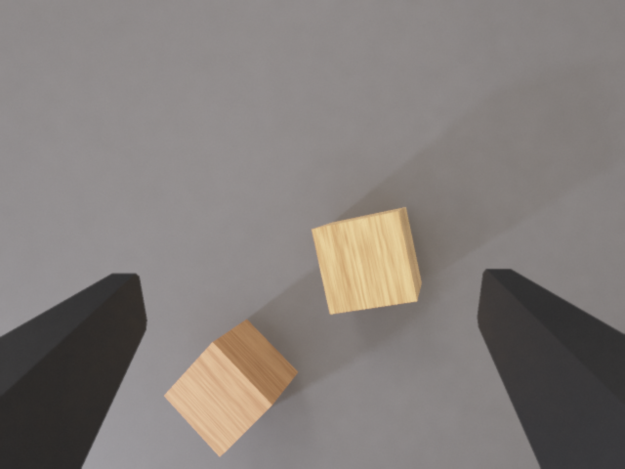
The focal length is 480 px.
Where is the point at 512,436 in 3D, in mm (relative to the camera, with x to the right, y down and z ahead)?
(93, 94, 222)

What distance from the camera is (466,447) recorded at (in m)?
0.228

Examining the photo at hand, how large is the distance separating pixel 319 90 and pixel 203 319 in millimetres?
135

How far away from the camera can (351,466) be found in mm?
245

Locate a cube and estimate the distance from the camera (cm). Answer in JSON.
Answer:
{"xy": [230, 386], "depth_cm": 21.5}

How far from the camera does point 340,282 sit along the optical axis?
0.198 metres

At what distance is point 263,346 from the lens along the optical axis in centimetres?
24.3

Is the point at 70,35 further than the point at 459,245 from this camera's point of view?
Yes

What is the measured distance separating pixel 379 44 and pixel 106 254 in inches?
7.32

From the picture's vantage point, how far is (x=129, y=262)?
268 millimetres

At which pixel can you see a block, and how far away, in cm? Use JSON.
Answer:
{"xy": [368, 261], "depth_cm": 19.4}

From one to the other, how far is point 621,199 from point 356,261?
4.51 inches

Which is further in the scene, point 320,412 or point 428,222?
point 320,412

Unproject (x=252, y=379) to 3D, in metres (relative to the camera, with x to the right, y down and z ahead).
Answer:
(-0.027, 0.065, 0.215)

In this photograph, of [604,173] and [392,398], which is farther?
[392,398]

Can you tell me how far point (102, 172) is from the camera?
0.267 meters

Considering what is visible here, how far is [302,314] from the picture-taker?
244 mm

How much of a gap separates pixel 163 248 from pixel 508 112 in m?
0.186

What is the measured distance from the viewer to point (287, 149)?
0.777ft
